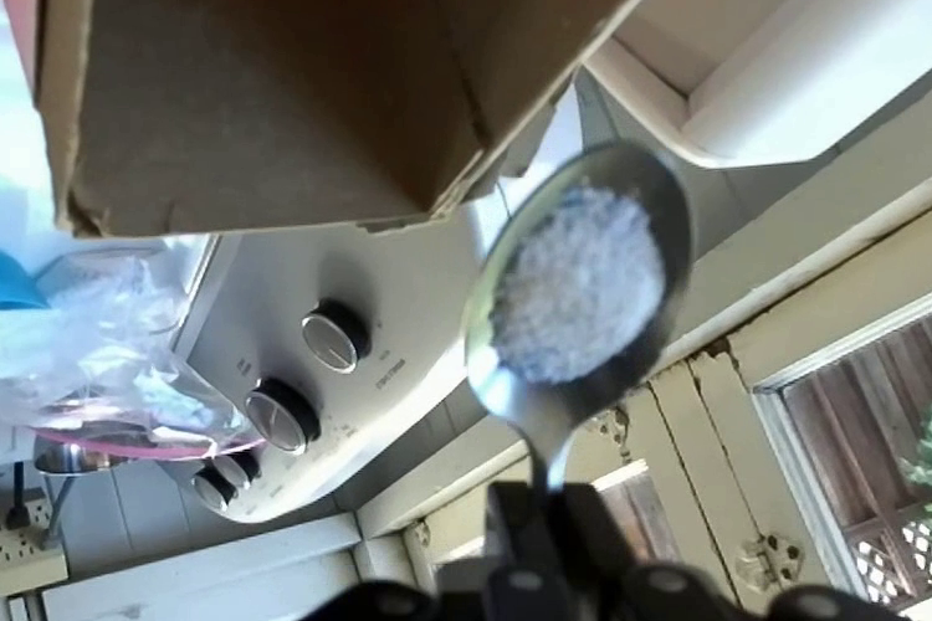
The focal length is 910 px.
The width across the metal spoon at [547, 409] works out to 4.7 cm.
